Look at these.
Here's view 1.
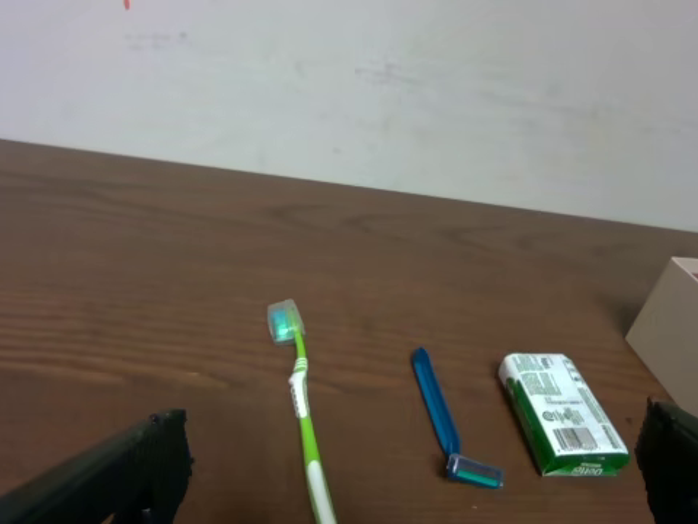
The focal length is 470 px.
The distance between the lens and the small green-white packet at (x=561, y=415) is 11.9 inches.
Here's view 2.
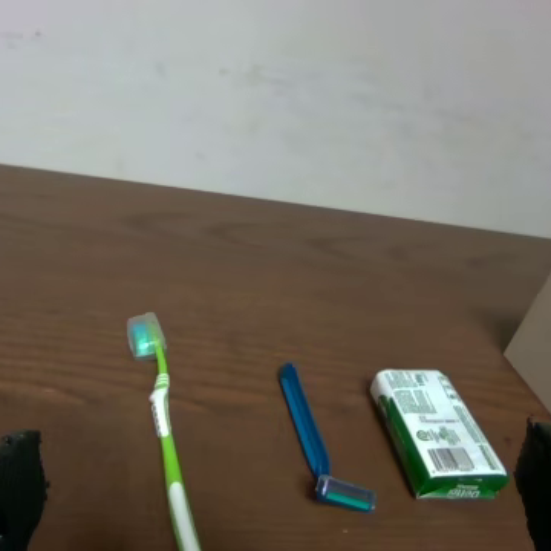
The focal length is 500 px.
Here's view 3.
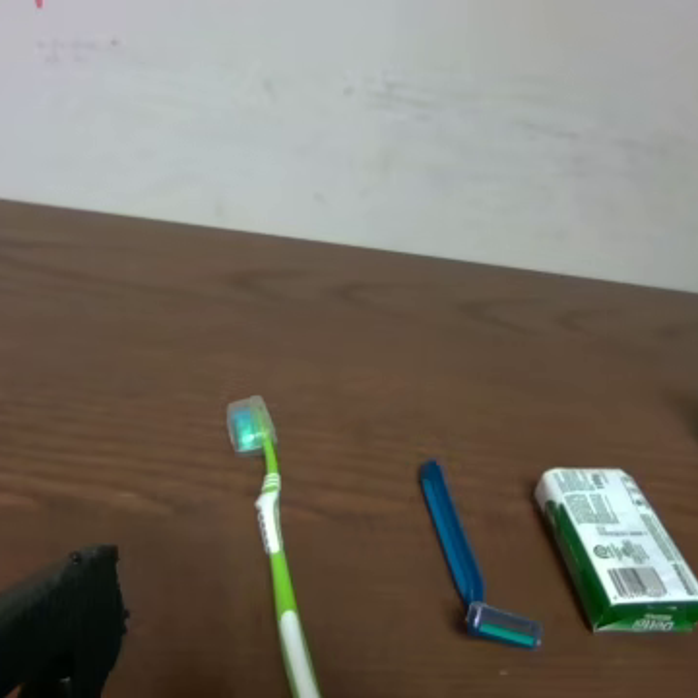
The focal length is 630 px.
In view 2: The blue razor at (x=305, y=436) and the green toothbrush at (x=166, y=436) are 3.3 inches apart.
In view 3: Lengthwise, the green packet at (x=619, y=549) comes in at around 3.4 inches.
